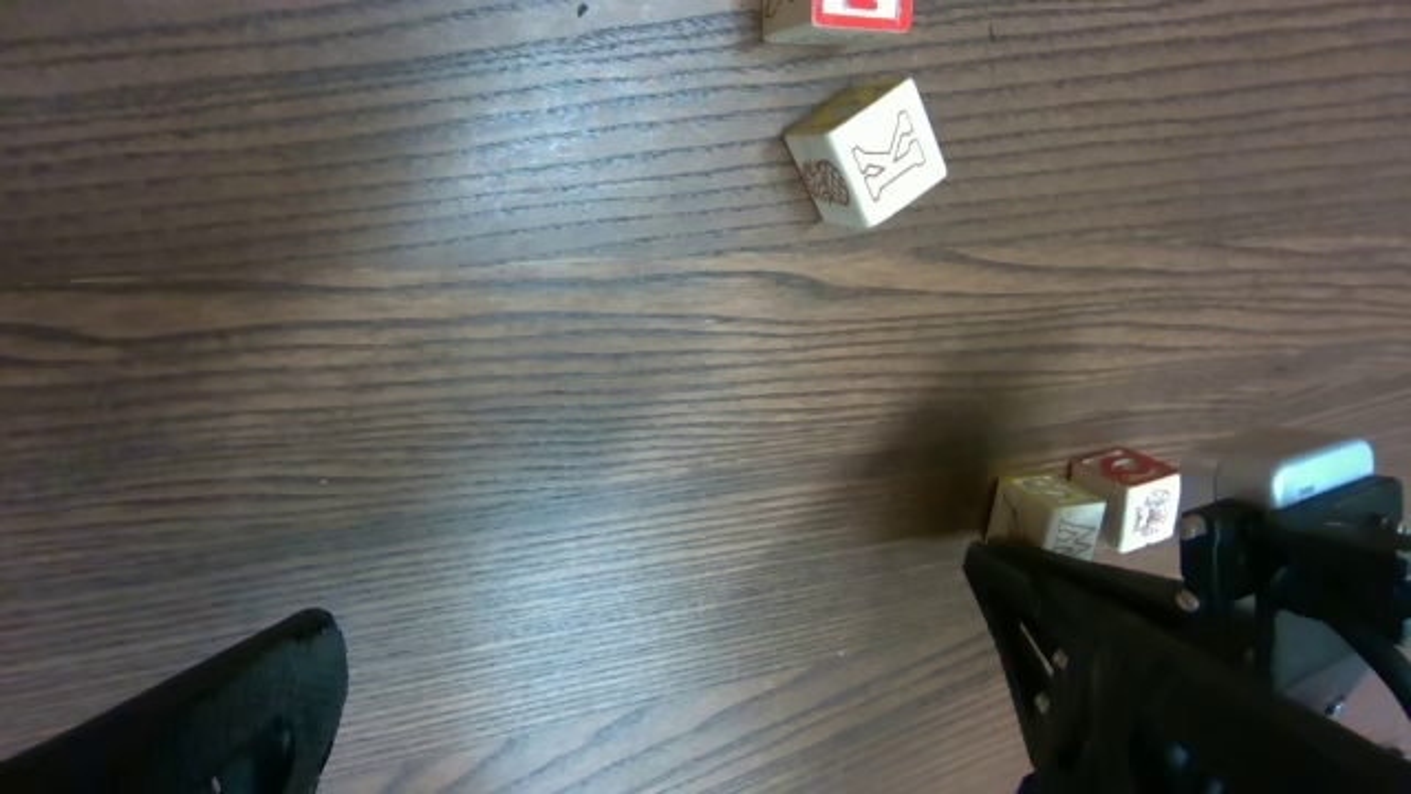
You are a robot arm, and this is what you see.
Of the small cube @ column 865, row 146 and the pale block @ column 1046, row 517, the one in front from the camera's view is the small cube.
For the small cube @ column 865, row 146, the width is 4 centimetres.
